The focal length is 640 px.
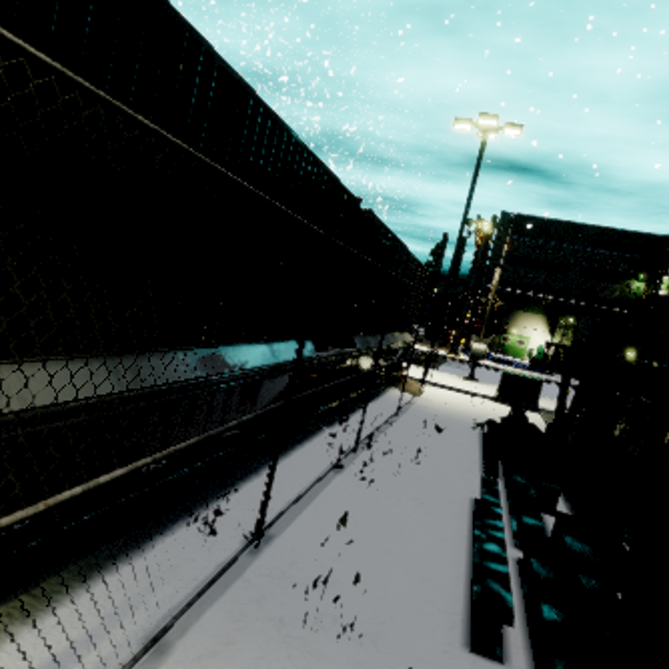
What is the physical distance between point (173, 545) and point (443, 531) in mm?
4019

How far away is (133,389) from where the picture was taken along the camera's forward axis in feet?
14.6

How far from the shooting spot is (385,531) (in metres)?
7.68

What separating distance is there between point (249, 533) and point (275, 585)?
34.5 inches

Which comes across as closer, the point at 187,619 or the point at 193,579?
the point at 187,619

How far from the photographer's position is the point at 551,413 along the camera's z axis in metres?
24.4

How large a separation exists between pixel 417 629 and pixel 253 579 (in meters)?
1.43

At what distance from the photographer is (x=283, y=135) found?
6.92 meters

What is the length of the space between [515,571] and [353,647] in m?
3.23

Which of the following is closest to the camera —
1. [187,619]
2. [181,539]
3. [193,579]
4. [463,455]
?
[187,619]

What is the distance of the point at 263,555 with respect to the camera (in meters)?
6.05

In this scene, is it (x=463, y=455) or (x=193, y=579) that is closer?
(x=193, y=579)

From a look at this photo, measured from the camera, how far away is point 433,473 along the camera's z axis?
1122cm

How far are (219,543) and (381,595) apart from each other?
1.55 m

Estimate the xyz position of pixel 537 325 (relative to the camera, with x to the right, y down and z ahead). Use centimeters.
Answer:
(2085, -58, 7327)

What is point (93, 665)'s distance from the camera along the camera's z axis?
11.8 feet

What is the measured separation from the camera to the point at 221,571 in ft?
17.1

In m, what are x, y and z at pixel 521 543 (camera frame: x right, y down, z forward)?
(2.22, 2.62, 8.30)

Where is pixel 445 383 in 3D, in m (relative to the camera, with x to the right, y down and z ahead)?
(4.08, 2.03, 25.99)

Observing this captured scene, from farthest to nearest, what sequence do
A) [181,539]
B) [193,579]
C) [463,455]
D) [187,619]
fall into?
[463,455]
[181,539]
[193,579]
[187,619]

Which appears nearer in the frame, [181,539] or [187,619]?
[187,619]

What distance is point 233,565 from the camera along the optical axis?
5526mm

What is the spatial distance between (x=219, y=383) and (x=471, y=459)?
27.2ft
